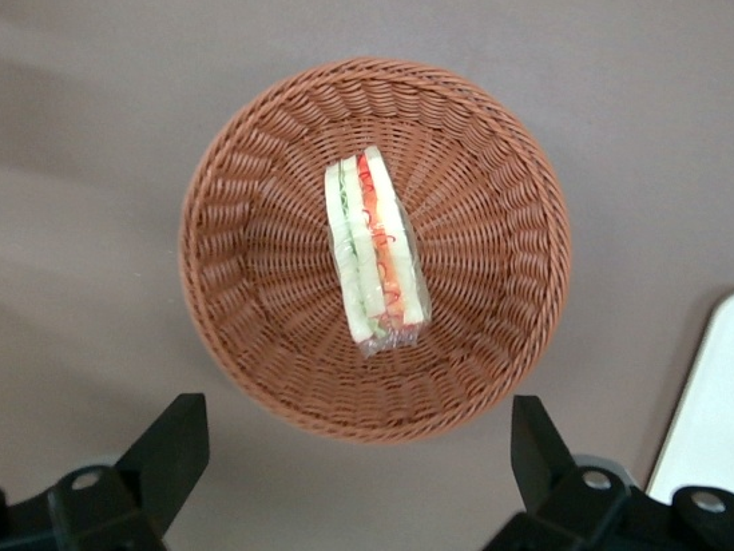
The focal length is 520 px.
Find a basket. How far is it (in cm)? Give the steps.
Location: (476, 186)
Opposite edges: (181, 250), (568, 250)
Span in the image = 568 − 181 = 387 px
True span ≈ 28.9 cm
Distance from the camera = focal length × true span / span in the image = 520 × 28.9 / 387 = 38.8 cm
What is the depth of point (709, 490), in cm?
9.8
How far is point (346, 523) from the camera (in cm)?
48.2
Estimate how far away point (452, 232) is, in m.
0.42
